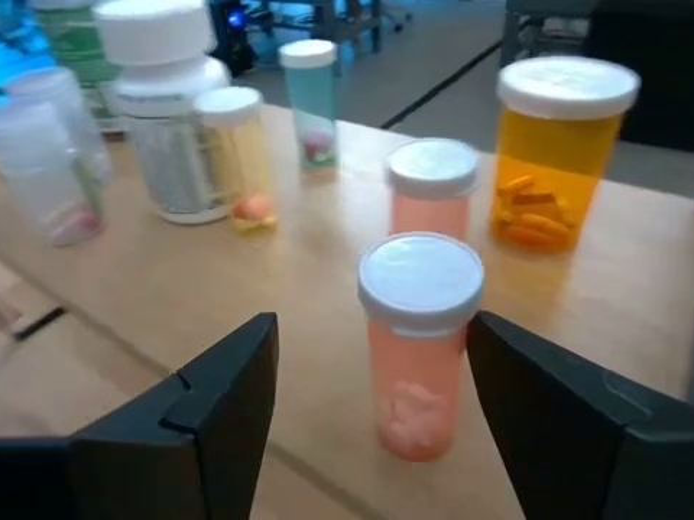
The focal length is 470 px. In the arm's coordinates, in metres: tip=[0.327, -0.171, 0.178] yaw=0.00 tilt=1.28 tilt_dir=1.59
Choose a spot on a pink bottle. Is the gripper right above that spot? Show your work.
Pink bottle: pixel (421, 272)
Spot straight below the gripper: (385, 334)
Error right in the image ≈ 0.007 m
Error up in the image ≈ -0.003 m
Image right, in the arm's axes = (cos(yaw), sin(yaw)) = (cos(0.00), sin(0.00)) = (1.000, 0.000)
Image up, in the arm's axes = (-sin(yaw), cos(yaw)) = (0.000, 1.000)
Move = error right × image right + error up × image up = 0.007 × (1.000, 0.000) + (-0.003) × (0.000, 1.000) = (0.007, -0.003) m
Target = tip + move = (0.327, -0.171) + (0.007, -0.003) = (0.334, -0.174) m
Distance to move = √(0.007² + (-0.003)²) = 0.008 m
Lined up (within 0.02 m)? 0.008 < 0.02, so yes
